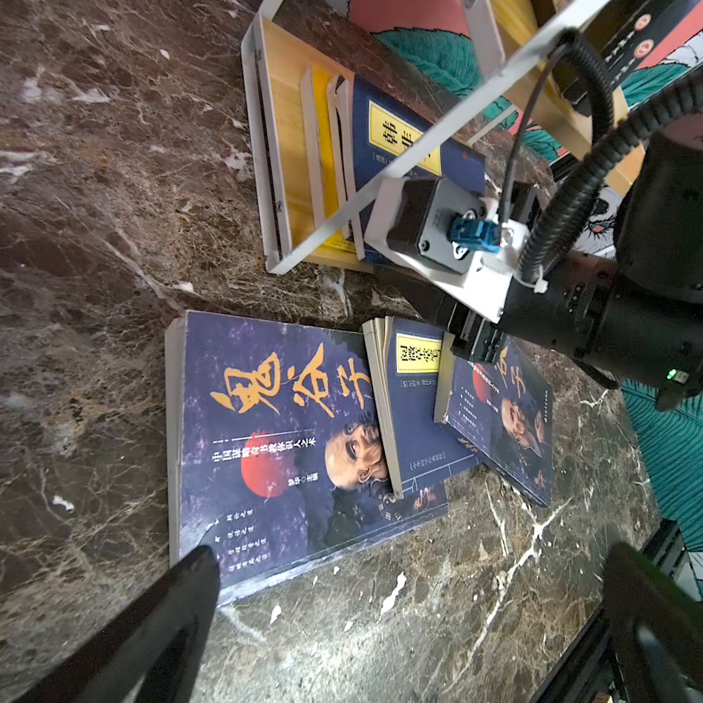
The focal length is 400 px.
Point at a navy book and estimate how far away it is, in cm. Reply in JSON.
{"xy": [280, 494], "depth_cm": 24.2}
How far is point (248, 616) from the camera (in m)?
0.226
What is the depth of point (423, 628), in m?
0.302
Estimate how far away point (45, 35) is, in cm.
24.0
